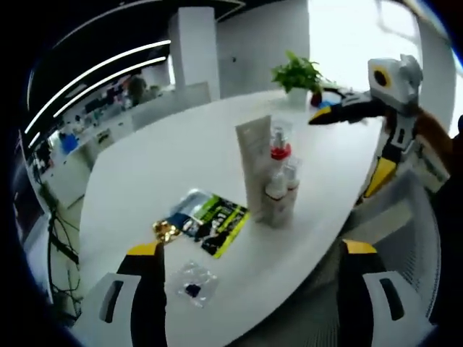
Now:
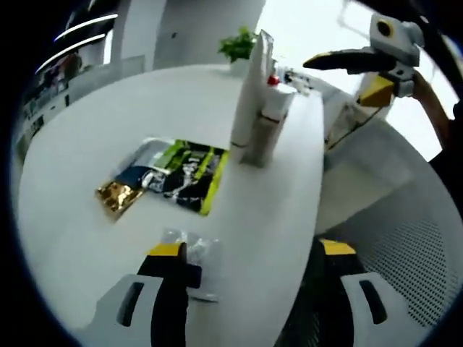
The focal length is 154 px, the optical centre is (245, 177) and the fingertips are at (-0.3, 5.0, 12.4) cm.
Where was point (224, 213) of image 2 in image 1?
[229, 260]
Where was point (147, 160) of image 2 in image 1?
[190, 210]
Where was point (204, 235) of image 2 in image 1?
[212, 271]
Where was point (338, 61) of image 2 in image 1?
[339, 114]
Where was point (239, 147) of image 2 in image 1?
[255, 212]
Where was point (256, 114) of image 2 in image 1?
[262, 191]
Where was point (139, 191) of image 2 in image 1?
[181, 232]
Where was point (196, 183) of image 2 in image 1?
[217, 235]
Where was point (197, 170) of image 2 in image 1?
[221, 226]
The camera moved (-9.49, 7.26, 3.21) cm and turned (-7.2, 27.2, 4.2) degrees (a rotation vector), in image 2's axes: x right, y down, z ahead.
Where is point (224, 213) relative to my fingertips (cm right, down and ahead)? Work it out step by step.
Same point in image 1: (229, 260)
Lens distortion: significant, but it mostly cancels in the depth
With the camera's turn undone = (229, 260) rotated by (7.2, -27.2, -4.2) degrees = (155, 252)
Parallax in x = 155 - 224 = -69 px
Pixels from centre = 155 - 245 = -90 px
Depth = (focal length · move right - pixels from centre · move ahead) / parallax = (154 · (-9.49) - (-90) · 3.21) / (-69) = (-1461.46 - (-288.9)) / (-69) = -1172.56 / (-69) = 17.0 cm
Right of the camera ≈ -2.4 cm
Down from the camera ≈ 4.1 cm
Offset = (right, down, depth) - fingertips = (-2.4, 4.1, 17.0) - (-0.3, 5.0, 12.4) = (-2.1, -0.9, 4.6) cm
Between the fingers? no
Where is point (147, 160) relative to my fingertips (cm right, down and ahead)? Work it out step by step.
Same point in image 1: (190, 210)
Lens distortion: too large to triangulate
Depth ≈ 19.2 cm
Right of the camera ≈ -14.4 cm
Down from the camera ≈ -2.5 cm
Offset = (right, down, depth) - fingertips = (-14.4, -2.5, 19.2) - (-0.3, 5.0, 12.4) = (-14.1, -7.5, 6.8) cm
Between the fingers? no
